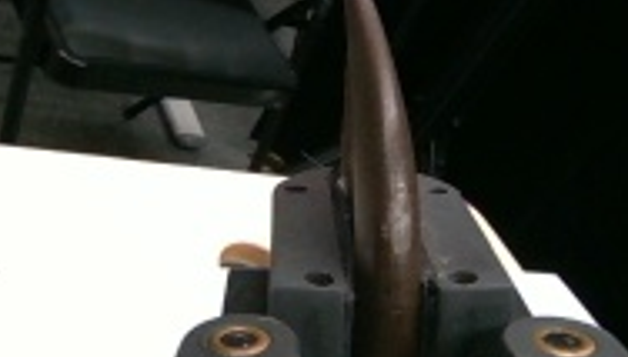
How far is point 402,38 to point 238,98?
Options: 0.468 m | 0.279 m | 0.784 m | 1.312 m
0.468 m
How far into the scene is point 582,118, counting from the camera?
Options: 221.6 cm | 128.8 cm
128.8 cm
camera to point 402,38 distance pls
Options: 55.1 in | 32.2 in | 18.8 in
55.1 in
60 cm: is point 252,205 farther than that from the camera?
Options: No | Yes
No
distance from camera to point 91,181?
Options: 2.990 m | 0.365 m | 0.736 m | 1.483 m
0.365 m
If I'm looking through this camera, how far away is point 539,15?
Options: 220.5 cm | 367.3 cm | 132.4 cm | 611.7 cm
132.4 cm
